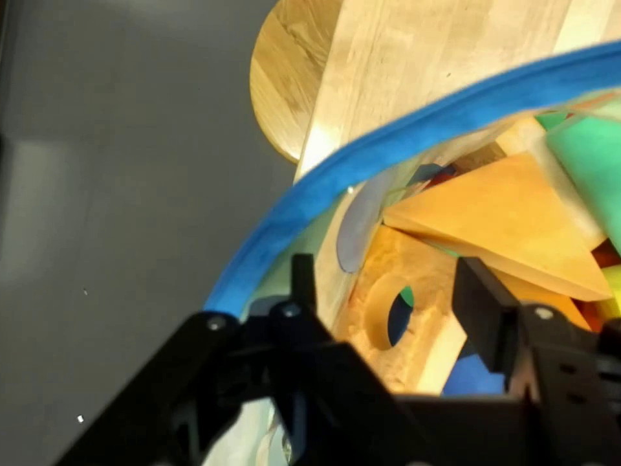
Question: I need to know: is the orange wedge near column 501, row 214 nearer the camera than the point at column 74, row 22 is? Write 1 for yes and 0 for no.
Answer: 1

